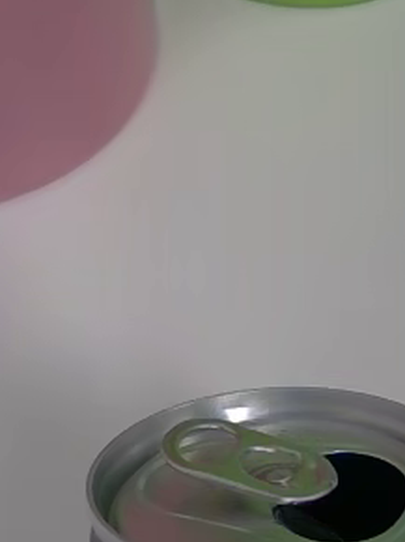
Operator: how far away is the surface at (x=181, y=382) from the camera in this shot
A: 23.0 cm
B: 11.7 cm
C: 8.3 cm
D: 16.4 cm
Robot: A
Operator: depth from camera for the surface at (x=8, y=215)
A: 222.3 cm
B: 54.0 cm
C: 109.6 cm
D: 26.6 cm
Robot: D
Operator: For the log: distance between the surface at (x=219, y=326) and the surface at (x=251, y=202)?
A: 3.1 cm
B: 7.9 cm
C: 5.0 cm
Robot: C
